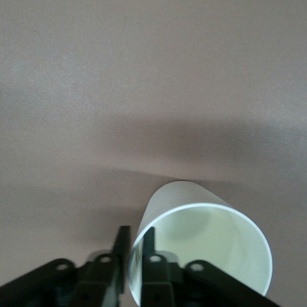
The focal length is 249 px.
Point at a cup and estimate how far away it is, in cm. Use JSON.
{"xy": [201, 242], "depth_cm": 20.4}
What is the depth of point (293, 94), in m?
0.20
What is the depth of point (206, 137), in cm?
20.2
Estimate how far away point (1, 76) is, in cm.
19.1
